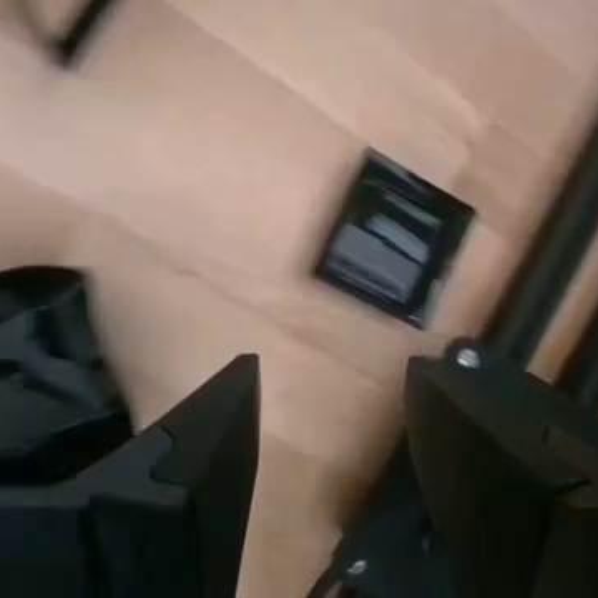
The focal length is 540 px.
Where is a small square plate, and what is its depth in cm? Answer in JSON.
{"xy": [401, 225], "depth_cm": 25.9}
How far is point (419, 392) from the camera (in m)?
0.103
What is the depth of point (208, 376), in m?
0.246
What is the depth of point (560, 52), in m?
0.274
